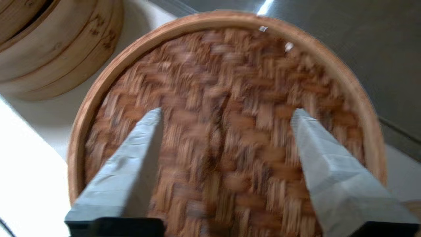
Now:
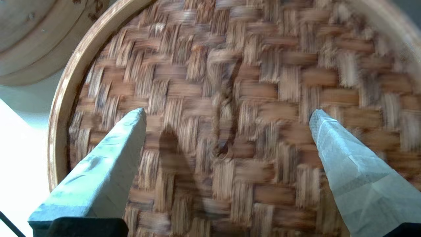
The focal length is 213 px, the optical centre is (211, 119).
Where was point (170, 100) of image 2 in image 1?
[172, 123]
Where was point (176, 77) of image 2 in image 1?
[178, 106]
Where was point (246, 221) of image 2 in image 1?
[227, 221]
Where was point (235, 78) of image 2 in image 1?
[224, 109]
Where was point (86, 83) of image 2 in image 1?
[103, 105]
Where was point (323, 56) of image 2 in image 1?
[291, 95]
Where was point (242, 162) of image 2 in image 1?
[226, 174]
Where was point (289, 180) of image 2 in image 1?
[262, 190]
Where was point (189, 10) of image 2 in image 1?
[190, 52]
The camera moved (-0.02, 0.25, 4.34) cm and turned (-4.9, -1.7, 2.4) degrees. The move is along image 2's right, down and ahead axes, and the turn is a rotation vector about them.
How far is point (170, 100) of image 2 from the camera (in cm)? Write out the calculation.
Same point in image 1: (172, 123)
Lens distortion: small
Without the rotation = (172, 123) rotated by (4.9, 1.7, -2.4) degrees = (178, 106)
Shift in x = 178 - 170 = 8 px, too small to triangulate
Estimated depth ~ 16.1 cm
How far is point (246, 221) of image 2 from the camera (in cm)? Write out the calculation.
Same point in image 1: (227, 221)
Lens distortion: small
Without the rotation = (227, 221) rotated by (4.9, 1.7, -2.4) degrees = (236, 199)
Shift in y = 199 - 221 = -22 px
Pixels from centre = 199 - 119 = 80 px
Depth = (focal length * move down - pixels from centre * move ahead) / shift = (213 * 0.25 - 80 * 4.34) / (-22) = (53.25 - 347.2) / (-22) = -293.95 / (-22) = 13.4 cm
